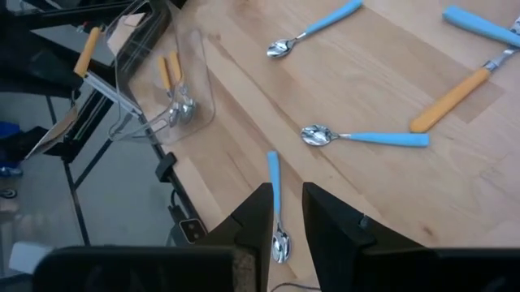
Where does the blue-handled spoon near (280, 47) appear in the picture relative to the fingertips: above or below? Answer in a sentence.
In the picture, the blue-handled spoon near (280, 47) is above the fingertips.
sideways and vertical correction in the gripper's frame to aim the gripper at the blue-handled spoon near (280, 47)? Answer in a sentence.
To center the blue-handled spoon near (280, 47) on the tool axis, the gripper moves 20 millimeters right and 59 millimeters up.
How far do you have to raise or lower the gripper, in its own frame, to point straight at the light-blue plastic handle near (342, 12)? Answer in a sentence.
In the end effector's frame, the vertical correction needed to align with the light-blue plastic handle near (342, 12) is 107 millimeters up.
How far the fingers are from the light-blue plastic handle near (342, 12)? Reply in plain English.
Straight-line range from the fingertips to the light-blue plastic handle near (342, 12): 362 millimeters.
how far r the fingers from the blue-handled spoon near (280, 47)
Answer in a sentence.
The separation between the fingertips and the blue-handled spoon near (280, 47) measures 354 millimeters.
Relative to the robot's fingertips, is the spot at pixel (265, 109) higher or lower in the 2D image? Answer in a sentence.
The spot at pixel (265, 109) is higher in the 2D image.
